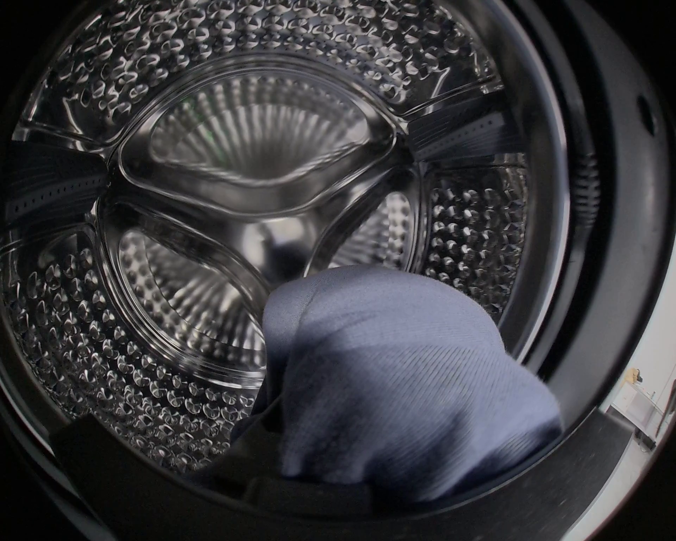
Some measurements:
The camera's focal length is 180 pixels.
- Which is the more faraway one, the spot at pixel (212,233) or the spot at pixel (339,254)?
= spot at pixel (339,254)
- Estimate depth: the spot at pixel (207,246). Use centimetres. A rough figure will do. Leave out the unit.
= 20
- The spot at pixel (235,150) — depth (centimetres)? A rough figure will do. Leave out the unit.
= 17
- Depth to the spot at pixel (265,184), please. Use centimetres. A rough figure will do. Leave out the unit.
= 20
- Can you measure the spot at pixel (235,150) to the spot at pixel (212,233) (centimetres)? A rough figure will do. Leave out the unit.
= 10
- Guess how far the spot at pixel (217,255) is from the lens. Use centimetres. A rough figure will do. Leave out the unit.
= 20
